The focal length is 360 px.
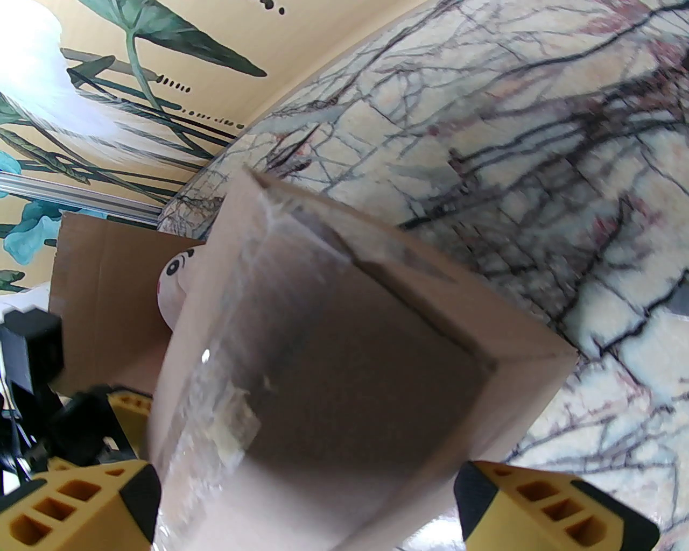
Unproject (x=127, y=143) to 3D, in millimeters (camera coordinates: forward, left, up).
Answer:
(552, 326, 243)

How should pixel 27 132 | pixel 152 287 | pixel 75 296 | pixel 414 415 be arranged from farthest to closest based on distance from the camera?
pixel 27 132 > pixel 152 287 > pixel 75 296 > pixel 414 415

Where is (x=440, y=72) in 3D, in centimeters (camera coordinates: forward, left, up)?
(26.1, -11.4, 18.0)

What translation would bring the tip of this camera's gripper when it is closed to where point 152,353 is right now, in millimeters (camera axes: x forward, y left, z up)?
(309, 191, -41)

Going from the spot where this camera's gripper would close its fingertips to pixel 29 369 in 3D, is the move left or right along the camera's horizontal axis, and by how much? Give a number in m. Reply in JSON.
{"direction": "left", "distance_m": 0.169}

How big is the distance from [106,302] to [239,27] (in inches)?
14.27

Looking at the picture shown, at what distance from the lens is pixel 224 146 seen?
593 mm

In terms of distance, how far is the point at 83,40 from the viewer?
305 mm

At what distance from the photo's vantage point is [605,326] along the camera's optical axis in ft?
0.49

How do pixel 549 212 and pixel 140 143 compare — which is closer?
pixel 549 212

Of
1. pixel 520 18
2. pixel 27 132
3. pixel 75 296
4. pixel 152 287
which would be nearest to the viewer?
pixel 520 18

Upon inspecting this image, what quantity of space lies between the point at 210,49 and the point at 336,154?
226 millimetres

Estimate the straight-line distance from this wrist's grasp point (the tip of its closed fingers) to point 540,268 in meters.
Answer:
0.18

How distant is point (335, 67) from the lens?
0.37 meters

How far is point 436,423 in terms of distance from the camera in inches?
2.61

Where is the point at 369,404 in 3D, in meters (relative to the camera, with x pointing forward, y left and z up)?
(0.074, -0.013, -0.027)

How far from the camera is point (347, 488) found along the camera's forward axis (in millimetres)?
78

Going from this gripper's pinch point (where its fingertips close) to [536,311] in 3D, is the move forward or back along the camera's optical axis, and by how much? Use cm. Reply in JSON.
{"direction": "forward", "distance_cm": 9.7}

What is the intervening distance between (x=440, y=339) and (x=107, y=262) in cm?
42.8

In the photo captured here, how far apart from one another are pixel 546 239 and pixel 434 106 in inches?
5.83

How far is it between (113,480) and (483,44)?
0.36 m

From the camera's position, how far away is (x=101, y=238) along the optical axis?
0.39 metres

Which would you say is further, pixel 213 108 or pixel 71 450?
pixel 213 108

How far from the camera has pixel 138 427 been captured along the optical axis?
0.23m

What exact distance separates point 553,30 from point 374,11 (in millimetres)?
217

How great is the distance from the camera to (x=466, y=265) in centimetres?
22.9

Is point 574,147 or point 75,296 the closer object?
point 574,147
